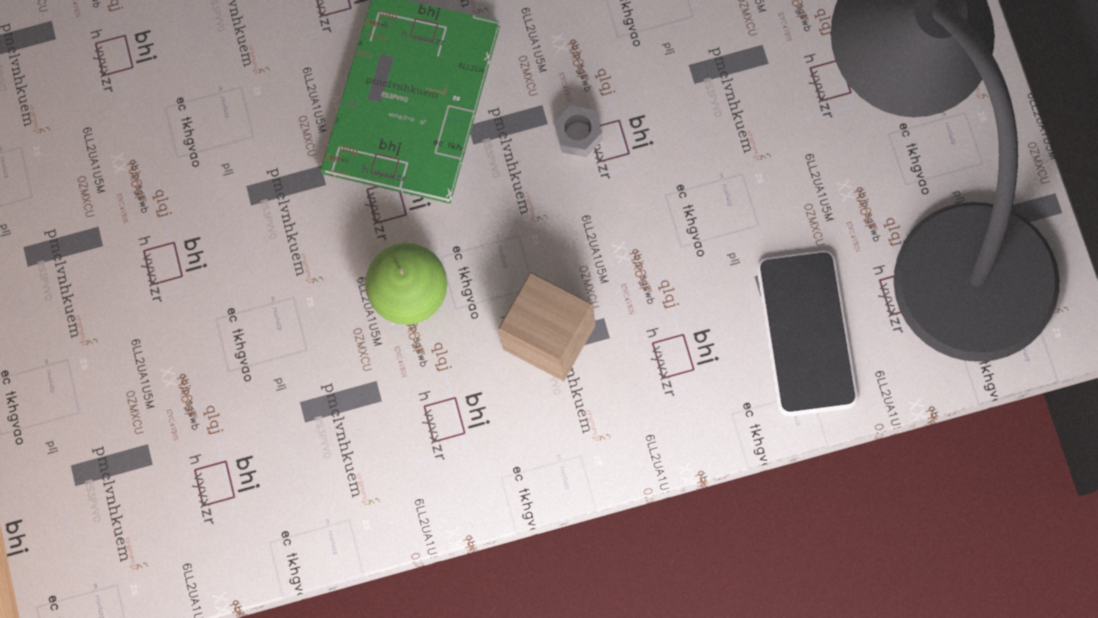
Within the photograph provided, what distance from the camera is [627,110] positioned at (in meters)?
1.98

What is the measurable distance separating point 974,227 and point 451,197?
1.516 ft

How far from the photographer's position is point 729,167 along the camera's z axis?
196.5 centimetres

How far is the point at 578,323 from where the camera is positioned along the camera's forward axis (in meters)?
1.86

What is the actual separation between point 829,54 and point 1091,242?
17.02 inches

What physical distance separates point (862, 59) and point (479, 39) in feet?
1.42

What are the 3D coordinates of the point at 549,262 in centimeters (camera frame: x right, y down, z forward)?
(0.0, -4.1, 195.0)

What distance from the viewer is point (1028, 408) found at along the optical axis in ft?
8.64

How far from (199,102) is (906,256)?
651 millimetres

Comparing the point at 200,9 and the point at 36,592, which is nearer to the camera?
the point at 36,592

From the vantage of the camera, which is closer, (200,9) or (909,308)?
(909,308)

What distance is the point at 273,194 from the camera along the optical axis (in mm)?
1979

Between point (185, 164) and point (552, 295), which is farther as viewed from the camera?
point (185, 164)

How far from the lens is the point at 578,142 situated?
6.419 feet

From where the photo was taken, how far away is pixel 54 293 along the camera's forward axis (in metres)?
1.96

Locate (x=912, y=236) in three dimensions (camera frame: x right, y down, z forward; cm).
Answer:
(31.7, -6.3, 192.3)

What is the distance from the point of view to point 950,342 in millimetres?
1896
